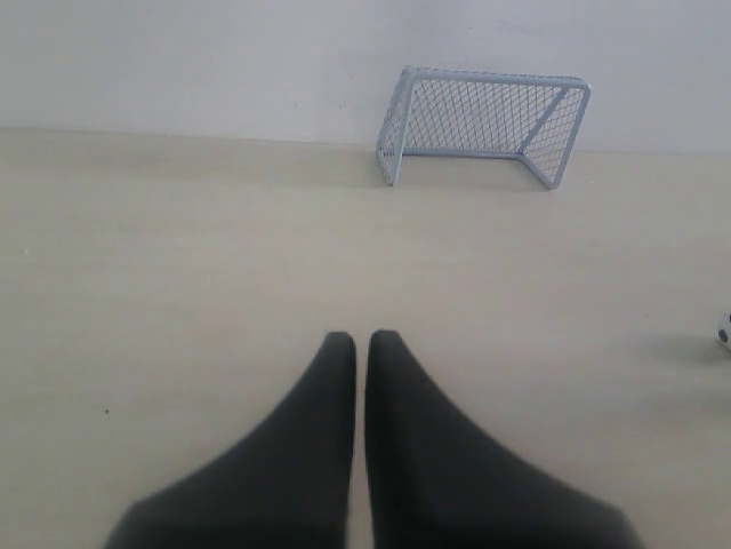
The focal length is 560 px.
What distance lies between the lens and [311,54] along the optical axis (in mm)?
646

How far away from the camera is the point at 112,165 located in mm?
597

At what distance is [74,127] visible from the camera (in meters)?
0.658

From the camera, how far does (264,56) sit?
25.21 inches

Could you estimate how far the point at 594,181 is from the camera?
69.6 centimetres

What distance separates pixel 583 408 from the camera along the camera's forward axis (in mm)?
369

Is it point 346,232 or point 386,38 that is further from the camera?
point 386,38

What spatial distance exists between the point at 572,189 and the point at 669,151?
0.253m

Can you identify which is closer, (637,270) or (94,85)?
(637,270)

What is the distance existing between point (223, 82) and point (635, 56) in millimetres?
510

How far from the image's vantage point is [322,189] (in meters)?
0.601

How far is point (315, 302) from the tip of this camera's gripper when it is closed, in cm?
31.7

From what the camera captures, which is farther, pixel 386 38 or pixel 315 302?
pixel 386 38

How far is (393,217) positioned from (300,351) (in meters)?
0.214

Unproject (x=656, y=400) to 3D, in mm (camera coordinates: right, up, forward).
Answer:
(196, -102, 381)

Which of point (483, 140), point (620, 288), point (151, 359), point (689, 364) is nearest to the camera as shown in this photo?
point (151, 359)

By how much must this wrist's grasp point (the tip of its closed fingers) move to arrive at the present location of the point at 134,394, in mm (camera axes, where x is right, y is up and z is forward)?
(-143, -57, 229)

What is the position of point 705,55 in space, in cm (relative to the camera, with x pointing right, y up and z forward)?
(43.6, 24.7, 72.4)

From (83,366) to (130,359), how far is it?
2.8cm

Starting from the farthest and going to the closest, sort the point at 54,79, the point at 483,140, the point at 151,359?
the point at 483,140 > the point at 54,79 > the point at 151,359

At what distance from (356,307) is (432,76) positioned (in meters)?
0.272

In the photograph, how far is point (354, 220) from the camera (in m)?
0.549

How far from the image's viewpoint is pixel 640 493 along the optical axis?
1.050 ft

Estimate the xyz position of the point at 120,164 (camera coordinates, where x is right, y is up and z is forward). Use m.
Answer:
(-0.258, 0.090, 0.602)

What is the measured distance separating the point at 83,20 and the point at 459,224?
0.443 m

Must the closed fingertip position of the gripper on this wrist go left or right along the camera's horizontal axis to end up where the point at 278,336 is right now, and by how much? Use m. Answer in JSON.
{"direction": "left", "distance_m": 0.062}

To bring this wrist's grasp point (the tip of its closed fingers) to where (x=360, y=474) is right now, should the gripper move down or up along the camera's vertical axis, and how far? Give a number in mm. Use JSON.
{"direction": "down", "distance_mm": 94}
